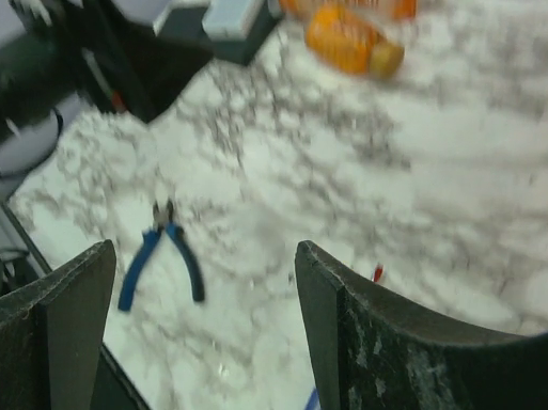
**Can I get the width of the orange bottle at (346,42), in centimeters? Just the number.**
6.0

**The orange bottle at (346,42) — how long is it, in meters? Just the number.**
0.119

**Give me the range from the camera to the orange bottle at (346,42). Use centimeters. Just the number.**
48.3

